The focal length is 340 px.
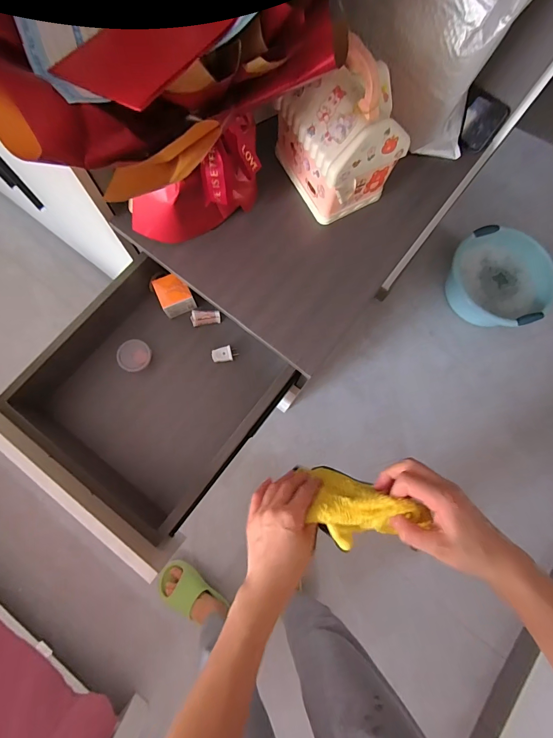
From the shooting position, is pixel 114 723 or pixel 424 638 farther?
pixel 424 638

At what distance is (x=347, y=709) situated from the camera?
1.651ft

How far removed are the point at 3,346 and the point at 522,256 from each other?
1.927m

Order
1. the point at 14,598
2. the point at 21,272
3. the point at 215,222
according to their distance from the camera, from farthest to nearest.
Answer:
the point at 21,272 > the point at 14,598 > the point at 215,222

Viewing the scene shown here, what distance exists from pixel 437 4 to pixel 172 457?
830 millimetres

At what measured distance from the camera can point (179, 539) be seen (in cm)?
64.8

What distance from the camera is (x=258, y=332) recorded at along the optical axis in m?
0.557

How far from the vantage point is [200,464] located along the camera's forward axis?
0.683m

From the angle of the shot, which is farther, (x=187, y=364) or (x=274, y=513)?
(x=187, y=364)

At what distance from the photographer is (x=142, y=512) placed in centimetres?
63.0

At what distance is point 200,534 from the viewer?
43.93 inches

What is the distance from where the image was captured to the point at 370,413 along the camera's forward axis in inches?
48.59

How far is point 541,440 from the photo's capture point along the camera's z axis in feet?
3.901

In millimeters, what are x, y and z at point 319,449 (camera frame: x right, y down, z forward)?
(151, 280, 1182)

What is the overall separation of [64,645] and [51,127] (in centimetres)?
131.5

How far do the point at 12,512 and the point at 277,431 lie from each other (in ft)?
3.038

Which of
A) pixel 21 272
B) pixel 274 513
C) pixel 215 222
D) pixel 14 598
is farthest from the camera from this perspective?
pixel 21 272

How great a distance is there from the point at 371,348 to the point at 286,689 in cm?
105.4

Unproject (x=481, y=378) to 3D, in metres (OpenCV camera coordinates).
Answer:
(0.756, 0.033, 1.256)

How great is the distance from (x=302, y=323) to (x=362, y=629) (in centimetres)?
109.1

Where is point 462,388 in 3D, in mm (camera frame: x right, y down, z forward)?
(679, 70, 1245)

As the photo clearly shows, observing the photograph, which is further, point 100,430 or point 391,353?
point 391,353

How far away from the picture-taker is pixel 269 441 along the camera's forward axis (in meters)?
1.167
